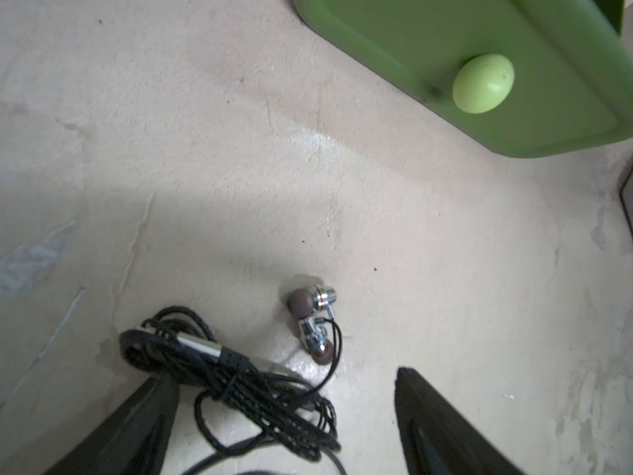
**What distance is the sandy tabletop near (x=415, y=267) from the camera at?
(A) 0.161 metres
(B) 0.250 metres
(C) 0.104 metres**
A

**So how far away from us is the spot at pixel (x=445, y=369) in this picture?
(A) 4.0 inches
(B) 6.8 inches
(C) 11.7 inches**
B

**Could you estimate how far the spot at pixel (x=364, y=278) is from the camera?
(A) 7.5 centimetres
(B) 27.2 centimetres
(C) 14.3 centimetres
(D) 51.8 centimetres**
C

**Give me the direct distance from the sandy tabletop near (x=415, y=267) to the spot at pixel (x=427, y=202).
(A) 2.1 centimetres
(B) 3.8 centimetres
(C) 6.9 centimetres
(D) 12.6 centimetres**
B

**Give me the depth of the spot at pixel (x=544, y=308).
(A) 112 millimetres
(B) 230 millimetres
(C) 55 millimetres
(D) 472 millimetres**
B

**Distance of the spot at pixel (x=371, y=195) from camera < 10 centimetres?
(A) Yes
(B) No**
B

